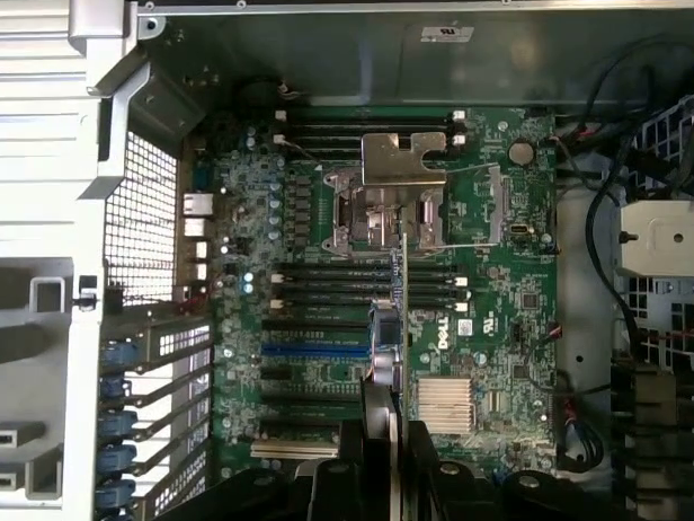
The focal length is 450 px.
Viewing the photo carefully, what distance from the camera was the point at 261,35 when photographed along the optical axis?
277 millimetres

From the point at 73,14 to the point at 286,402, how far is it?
0.984 ft

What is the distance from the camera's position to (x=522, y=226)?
14.02 inches

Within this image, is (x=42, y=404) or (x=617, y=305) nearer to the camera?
(x=617, y=305)

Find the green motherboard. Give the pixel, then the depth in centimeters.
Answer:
[496,293], 36.5 centimeters

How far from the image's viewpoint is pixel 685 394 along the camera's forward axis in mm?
282

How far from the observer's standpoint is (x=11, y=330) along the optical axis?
0.375 meters

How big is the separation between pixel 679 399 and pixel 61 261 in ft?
1.647

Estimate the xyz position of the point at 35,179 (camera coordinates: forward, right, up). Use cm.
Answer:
(41.9, -29.6, 7.7)

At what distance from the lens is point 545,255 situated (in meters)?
0.364

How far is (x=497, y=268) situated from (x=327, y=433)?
195 millimetres

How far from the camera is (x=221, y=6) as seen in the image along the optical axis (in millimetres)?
246

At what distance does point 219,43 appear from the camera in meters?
0.285

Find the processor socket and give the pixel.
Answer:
[389, 203]

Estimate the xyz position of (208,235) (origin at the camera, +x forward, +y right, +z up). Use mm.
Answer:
(361, -112, 21)

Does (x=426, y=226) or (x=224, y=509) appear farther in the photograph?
(x=426, y=226)

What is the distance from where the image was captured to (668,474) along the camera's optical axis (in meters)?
0.281

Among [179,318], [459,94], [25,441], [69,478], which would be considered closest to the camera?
[69,478]
